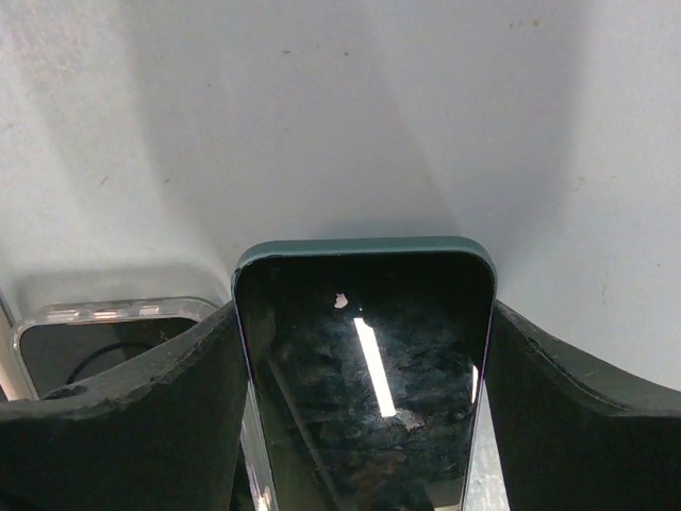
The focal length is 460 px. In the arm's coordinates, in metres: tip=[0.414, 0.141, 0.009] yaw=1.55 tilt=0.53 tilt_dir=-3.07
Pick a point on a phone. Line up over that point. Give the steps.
Phone: at (364, 311)
Going straight down, the gripper lands at: (367, 311)
Offset right in the image ≈ 0.000 m
Offset up in the image ≈ 0.008 m
Image right, in the arm's axes = (cos(yaw), sin(yaw)) = (cos(1.55), sin(1.55)) = (0.021, 1.000)
Image up, in the arm's axes = (-sin(yaw), cos(yaw)) = (-1.000, 0.021)
Move = offset right * image right + offset up * image up = 0.000 * (0.021, 1.000) + 0.008 * (-1.000, 0.021) = (-0.008, 0.000) m
Goal = tip + move = (0.414, 0.141) + (-0.008, 0.000) = (0.406, 0.141) m
Distance to move = sqrt((-0.008)^2 + 0.000^2) = 0.008 m
Lined up to begin with (within 0.02 m)? 0.008 < 0.02, so yes
